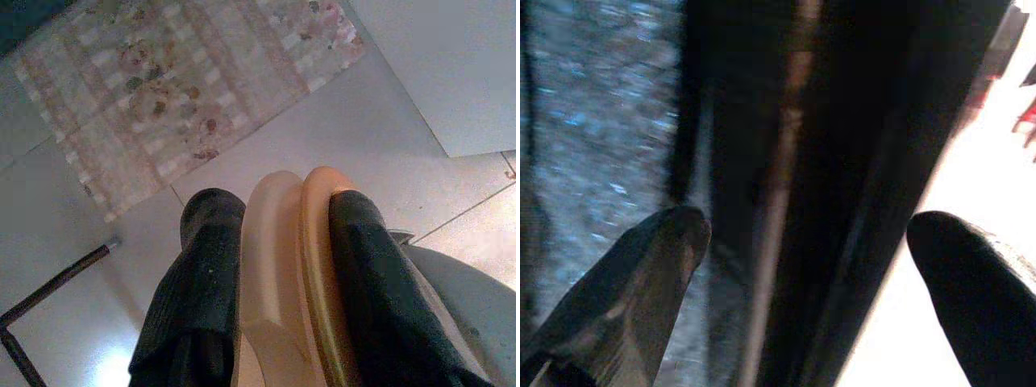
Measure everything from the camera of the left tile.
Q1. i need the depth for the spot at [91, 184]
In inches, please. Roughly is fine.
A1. 27 inches or so.

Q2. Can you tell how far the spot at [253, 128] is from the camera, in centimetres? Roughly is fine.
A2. It's 65 centimetres away.

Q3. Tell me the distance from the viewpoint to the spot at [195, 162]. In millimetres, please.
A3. It's roughly 659 millimetres from the lens.

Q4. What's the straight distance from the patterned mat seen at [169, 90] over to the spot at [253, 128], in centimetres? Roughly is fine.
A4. Somewhere around 19 centimetres.

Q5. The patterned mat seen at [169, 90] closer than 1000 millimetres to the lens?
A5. yep

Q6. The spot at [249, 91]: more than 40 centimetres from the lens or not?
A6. yep

